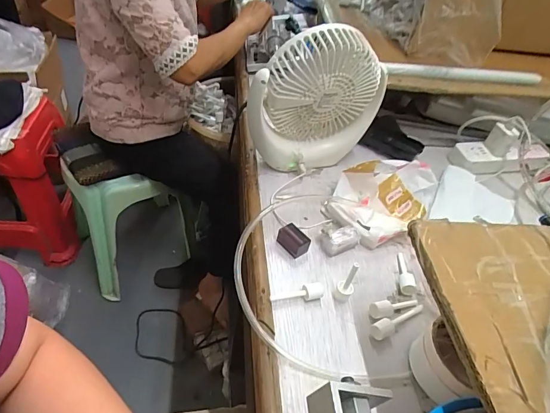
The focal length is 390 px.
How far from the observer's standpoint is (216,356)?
42.61 inches

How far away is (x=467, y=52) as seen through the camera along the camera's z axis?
698mm

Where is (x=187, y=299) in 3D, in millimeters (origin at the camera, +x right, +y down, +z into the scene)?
(-274, 290, 1203)

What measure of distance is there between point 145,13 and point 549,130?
75.4cm

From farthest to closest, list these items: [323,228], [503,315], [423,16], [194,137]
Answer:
[194,137], [423,16], [323,228], [503,315]

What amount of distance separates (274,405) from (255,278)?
0.488 feet

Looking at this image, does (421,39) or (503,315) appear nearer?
(503,315)

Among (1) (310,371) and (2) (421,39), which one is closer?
(1) (310,371)

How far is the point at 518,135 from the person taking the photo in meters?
0.668

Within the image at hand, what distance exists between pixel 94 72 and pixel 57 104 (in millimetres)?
611

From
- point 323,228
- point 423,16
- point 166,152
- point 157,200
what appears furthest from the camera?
point 157,200

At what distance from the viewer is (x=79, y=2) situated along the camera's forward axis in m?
0.750

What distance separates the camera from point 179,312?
3.891 feet

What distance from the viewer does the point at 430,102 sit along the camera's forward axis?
81.1 cm

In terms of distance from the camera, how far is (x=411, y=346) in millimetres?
447

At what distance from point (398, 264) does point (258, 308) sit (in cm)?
20.2

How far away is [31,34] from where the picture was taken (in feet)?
4.487

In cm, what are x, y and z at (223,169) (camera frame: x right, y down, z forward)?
(-12.0, -8.4, 89.7)

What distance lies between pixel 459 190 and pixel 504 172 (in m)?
0.086

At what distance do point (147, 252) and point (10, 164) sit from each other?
0.498m

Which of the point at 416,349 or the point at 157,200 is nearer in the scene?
the point at 416,349

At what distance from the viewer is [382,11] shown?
849mm

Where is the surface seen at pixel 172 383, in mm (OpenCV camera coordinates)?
(-279, 481, 1048)
